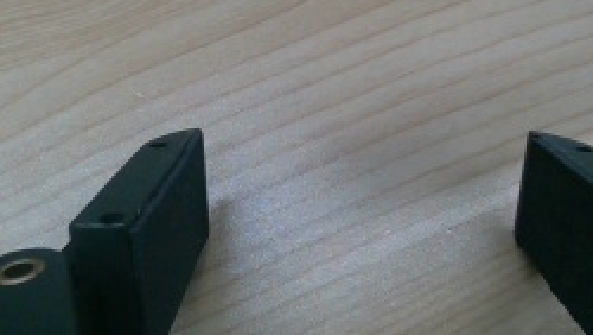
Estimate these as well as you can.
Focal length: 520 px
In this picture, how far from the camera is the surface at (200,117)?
Approximately 12.2 centimetres.
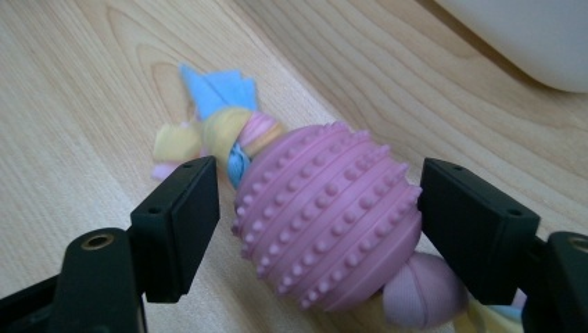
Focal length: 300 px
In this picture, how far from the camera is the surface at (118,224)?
Approximately 12.4 centimetres.
